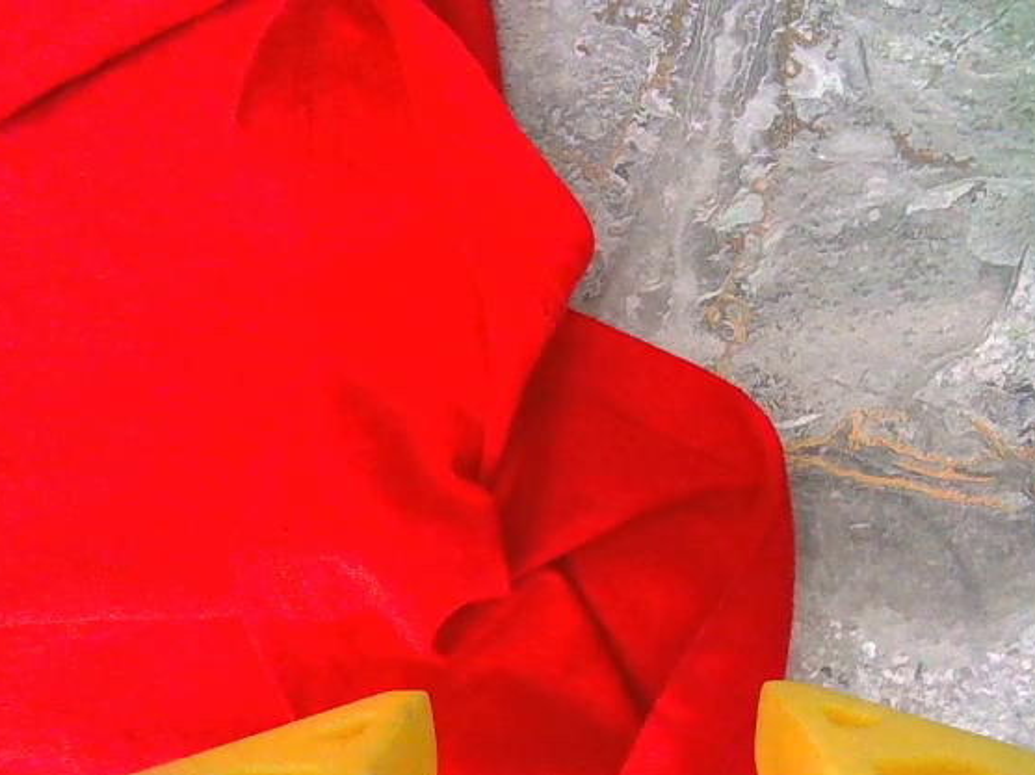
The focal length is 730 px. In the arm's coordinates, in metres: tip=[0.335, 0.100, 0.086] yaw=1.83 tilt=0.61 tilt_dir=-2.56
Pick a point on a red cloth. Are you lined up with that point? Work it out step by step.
Red cloth: at (322, 459)
Where the gripper would land if it went straight down: (660, 647)
Error right in the picture ≈ -0.081 m
Error up in the picture ≈ 0.043 m
Picture right, in the arm's axes = (cos(yaw), sin(yaw)) = (cos(1.83), sin(1.83)) = (-0.256, 0.967)
Picture up, in the arm's axes = (-sin(yaw), cos(yaw)) = (-0.967, -0.256)
Move = error right * picture right + error up * picture up = -0.081 * (-0.256, 0.967) + 0.043 * (-0.967, -0.256) = (-0.021, -0.089) m
Target = tip + move = (0.335, 0.100) + (-0.021, -0.089) = (0.314, 0.011) m
Distance to move = sqrt((-0.021)^2 + (-0.089)^2) = 0.091 m
Lined up (within 0.02 m)? 0.091 >= 0.02, so no
